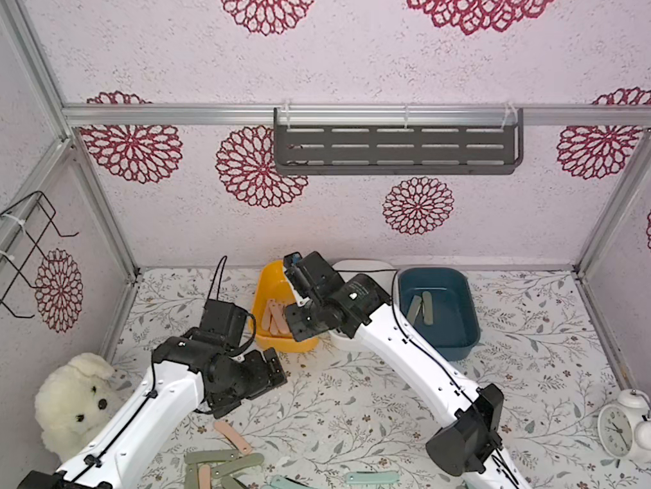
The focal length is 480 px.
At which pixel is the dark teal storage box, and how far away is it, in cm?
(449, 289), 117.2 cm
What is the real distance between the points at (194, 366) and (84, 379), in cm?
34.1
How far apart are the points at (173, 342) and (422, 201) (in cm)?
74.0
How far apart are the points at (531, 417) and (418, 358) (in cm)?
46.3
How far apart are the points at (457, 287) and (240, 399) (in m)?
0.626
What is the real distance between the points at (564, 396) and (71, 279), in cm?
106.9
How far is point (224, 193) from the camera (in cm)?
110.6
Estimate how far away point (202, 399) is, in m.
0.601
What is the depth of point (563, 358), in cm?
106.4
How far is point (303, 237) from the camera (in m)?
1.211
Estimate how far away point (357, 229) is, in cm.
119.3
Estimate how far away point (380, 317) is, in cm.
65.8
